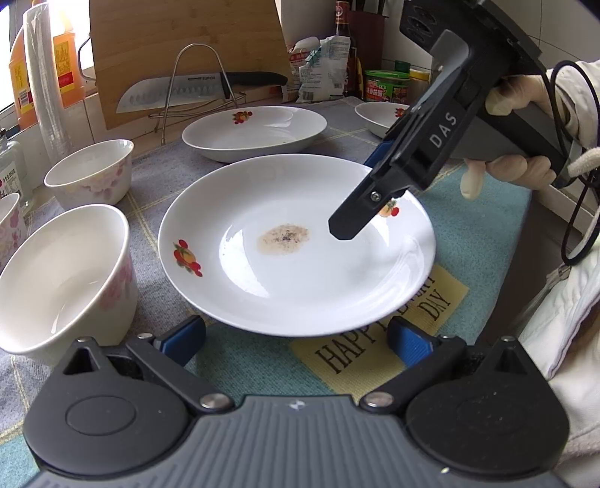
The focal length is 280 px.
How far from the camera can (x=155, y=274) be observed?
185 millimetres

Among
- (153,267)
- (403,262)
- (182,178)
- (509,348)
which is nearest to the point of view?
(509,348)

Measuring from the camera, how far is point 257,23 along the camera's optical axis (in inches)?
15.39

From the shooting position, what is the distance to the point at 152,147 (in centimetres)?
37.3

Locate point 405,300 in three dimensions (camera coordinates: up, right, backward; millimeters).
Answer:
(-23, 53, -127)

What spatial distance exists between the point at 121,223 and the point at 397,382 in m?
0.158

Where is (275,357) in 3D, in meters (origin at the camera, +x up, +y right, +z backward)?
(-0.056, -0.012, -0.143)

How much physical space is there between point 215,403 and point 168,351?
48mm

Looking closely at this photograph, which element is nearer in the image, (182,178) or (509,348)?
(509,348)

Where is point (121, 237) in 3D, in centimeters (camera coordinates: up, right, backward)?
(0.9, -10.4, -14.3)

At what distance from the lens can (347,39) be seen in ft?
1.546

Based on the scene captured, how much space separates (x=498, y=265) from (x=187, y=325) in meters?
0.234

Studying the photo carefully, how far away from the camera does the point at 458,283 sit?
7.04 inches

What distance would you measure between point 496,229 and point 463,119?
174mm

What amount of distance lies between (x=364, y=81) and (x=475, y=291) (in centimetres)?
55.6

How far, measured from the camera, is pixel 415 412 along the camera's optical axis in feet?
0.179

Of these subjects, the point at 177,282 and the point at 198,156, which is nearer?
the point at 177,282

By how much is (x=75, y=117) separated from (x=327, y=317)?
1.641ft

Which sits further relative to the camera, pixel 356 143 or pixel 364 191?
pixel 356 143

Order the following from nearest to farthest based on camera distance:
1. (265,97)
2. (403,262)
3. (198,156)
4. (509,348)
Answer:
1. (509,348)
2. (403,262)
3. (198,156)
4. (265,97)

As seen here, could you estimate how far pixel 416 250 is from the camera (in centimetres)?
16.6

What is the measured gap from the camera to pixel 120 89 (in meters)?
0.301

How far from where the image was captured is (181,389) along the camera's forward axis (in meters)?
0.067
